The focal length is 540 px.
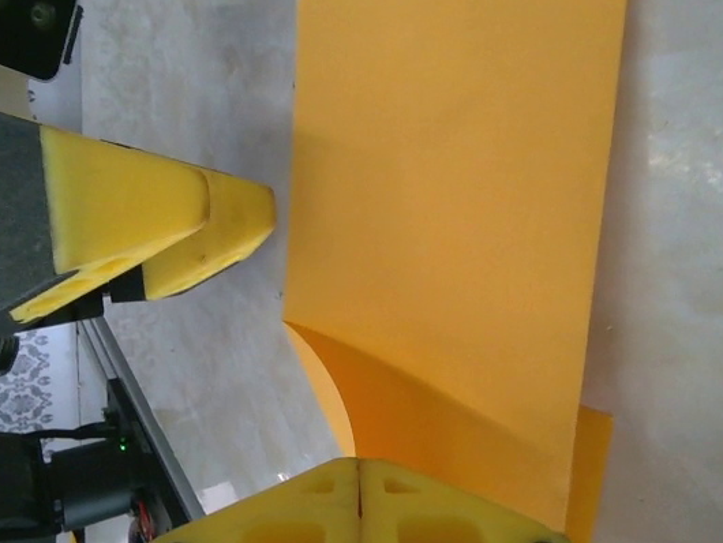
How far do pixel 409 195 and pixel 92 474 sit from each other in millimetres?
380

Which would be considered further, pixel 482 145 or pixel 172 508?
pixel 172 508

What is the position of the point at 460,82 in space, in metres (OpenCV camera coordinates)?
(0.024, -0.045, 0.129)

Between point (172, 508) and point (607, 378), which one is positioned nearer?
point (607, 378)

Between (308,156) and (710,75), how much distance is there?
0.369ft

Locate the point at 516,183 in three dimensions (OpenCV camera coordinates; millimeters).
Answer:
(34, -19, 120)

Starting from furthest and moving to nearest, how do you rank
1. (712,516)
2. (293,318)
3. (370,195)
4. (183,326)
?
(183,326), (293,318), (370,195), (712,516)

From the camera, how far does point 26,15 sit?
17.9 cm

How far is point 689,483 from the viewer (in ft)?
0.329

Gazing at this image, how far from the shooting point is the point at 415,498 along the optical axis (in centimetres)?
7.4

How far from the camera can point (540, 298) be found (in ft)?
0.381

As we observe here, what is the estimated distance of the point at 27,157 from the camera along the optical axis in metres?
0.124

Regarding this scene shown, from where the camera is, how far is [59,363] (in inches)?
26.94

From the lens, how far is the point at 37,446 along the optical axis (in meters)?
0.395

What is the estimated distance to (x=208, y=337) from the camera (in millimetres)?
300

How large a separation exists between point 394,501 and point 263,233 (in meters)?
0.135

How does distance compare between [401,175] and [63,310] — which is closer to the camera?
[401,175]

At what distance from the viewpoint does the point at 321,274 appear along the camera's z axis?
172 mm

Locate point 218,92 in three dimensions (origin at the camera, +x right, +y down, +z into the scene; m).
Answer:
(-0.069, -0.087, 0.259)

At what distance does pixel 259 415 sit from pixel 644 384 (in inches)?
7.31

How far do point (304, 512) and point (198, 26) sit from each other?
0.268m

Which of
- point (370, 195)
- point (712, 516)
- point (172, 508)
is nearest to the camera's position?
point (712, 516)
